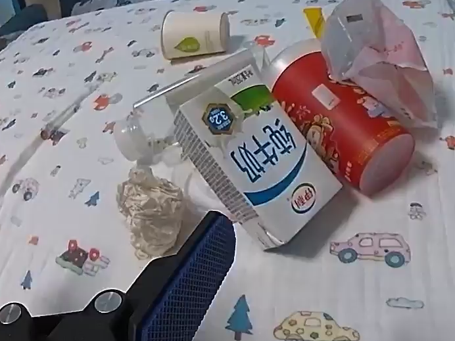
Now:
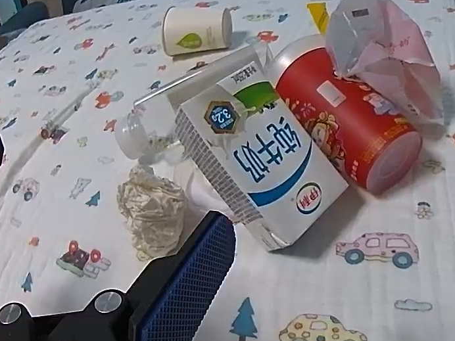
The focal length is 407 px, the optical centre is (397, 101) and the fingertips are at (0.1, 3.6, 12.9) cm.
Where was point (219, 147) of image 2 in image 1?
[217, 148]
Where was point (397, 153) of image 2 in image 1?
[390, 155]
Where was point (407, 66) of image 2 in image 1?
[401, 70]
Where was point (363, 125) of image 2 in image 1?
[357, 127]
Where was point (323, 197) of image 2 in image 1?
[318, 197]
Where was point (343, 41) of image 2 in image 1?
[338, 46]
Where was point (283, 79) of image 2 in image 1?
[279, 82]
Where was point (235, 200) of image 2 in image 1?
[232, 200]
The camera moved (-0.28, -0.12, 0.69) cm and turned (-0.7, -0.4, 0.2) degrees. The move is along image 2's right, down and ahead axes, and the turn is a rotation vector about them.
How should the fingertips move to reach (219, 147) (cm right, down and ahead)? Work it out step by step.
Match in image 1: (217, 148)
Lens distortion: too large to triangulate
Estimated depth ≈ 22.0 cm
Right of the camera ≈ -10.4 cm
Down from the camera ≈ 2.7 cm
Offset = (right, down, depth) − fingertips = (-10.4, 2.7, 22.0) − (0.1, 3.6, 12.9) = (-10.5, -0.9, 9.1) cm
Between the fingers? no
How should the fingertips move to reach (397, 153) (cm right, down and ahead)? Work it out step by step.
Match in image 1: (390, 155)
Lens distortion: small
Without the rotation = (390, 155) rotated by (0.7, 0.4, -0.2) degrees = (393, 150)
Shift in x = 393 − 397 = -4 px, too small to triangulate
Estimated depth ≈ 27.8 cm
Right of the camera = (x − centre x) × depth / focal length = (397 − 397) × 27.8 / 407 = 0.0 cm
Down from the camera = (y − centre y) × depth / focal length = (153 − 101) × 27.8 / 407 = 3.6 cm
Offset = (right, down, depth) − fingertips = (0.0, 3.6, 27.8) − (0.1, 3.6, 12.9) = (-0.1, 0.0, 14.9) cm
Between the fingers? no
